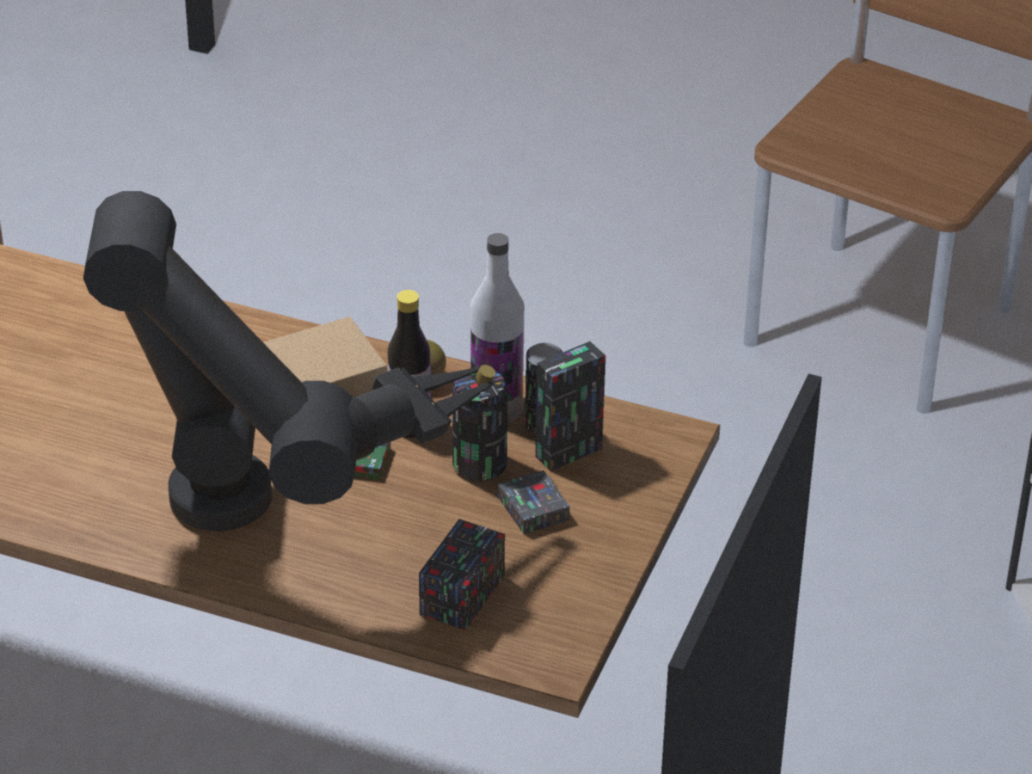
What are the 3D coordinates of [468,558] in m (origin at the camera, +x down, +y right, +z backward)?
(0.225, -0.063, -3.636)

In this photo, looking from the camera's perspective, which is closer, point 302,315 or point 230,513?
point 230,513

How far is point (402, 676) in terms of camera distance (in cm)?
478.2

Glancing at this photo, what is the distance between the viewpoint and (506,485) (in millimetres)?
3825

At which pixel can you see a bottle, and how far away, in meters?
(500,323), 3.852 meters

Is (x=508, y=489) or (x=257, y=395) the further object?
(x=508, y=489)

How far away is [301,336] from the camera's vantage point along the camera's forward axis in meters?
3.989

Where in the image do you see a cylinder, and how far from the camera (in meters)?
(484,375), 3.686 meters

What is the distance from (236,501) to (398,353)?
0.307 metres

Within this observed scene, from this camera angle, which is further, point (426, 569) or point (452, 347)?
point (452, 347)

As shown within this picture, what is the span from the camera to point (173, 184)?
5908mm

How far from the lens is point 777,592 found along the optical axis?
12.925ft

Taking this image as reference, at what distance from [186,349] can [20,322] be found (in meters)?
0.703

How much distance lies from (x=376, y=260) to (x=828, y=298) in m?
0.931

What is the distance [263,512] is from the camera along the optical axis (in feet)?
12.495

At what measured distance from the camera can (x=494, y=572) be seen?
367.9 cm

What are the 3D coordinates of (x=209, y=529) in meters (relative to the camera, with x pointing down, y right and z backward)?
(0.194, -0.419, -3.780)

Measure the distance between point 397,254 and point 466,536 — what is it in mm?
2113

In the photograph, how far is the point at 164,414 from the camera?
397.7 centimetres
